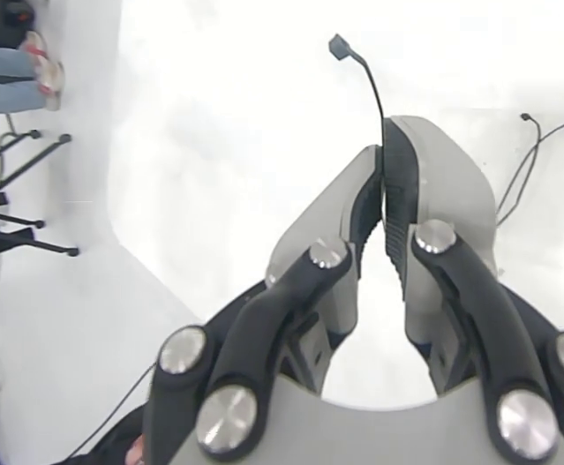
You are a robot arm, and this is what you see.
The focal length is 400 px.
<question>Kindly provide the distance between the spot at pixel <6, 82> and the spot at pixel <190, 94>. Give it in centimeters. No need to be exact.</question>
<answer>about 240cm</answer>
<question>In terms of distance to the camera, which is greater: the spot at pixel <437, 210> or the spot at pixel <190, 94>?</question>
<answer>the spot at pixel <190, 94></answer>
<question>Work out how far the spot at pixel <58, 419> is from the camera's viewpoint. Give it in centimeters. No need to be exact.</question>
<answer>about 333cm</answer>
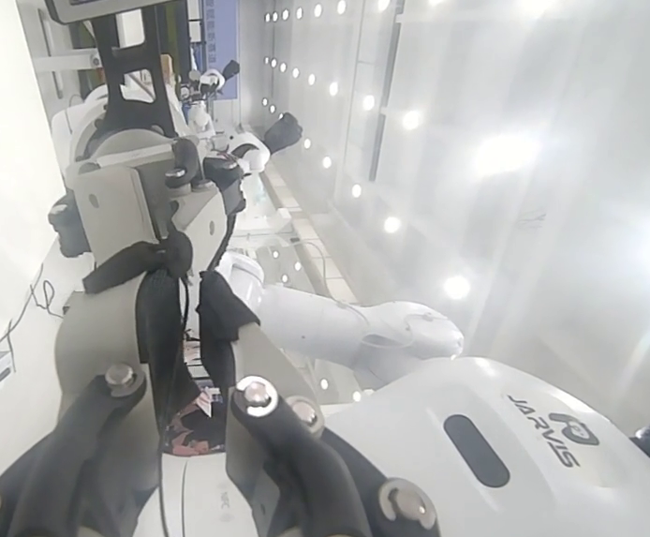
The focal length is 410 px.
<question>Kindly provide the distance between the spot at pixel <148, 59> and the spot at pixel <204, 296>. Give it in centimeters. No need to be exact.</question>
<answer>about 17cm</answer>
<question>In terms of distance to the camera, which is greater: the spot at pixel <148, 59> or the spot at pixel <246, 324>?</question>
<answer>the spot at pixel <148, 59></answer>
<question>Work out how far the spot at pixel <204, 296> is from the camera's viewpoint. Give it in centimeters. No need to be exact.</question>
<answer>about 12cm</answer>
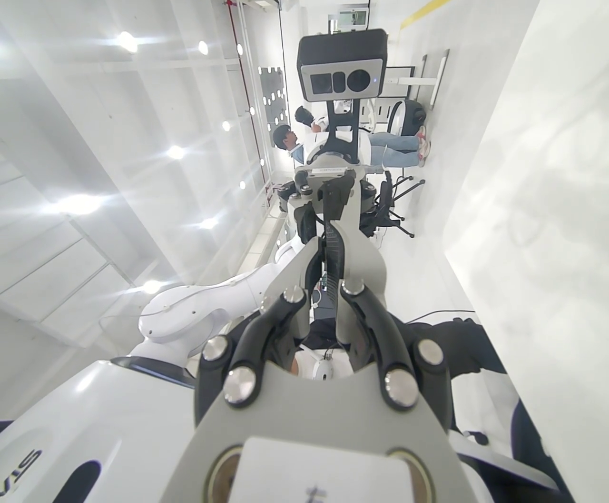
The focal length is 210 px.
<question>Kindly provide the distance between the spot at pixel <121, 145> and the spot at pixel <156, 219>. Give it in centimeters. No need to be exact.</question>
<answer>about 100cm</answer>
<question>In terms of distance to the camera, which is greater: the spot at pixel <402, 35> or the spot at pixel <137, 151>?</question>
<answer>the spot at pixel <402, 35></answer>
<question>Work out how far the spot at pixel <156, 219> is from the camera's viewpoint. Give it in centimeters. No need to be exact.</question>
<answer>about 309cm</answer>
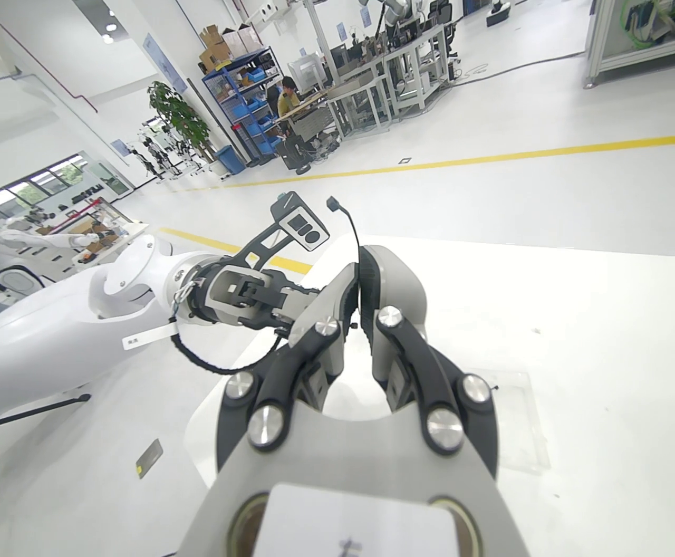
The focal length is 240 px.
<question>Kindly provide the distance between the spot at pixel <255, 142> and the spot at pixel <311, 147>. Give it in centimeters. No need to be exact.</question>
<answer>about 162cm</answer>
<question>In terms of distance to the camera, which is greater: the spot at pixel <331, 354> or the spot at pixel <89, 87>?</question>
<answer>the spot at pixel <89, 87></answer>
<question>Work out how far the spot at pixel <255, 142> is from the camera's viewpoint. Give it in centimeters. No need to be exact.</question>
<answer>about 463cm</answer>
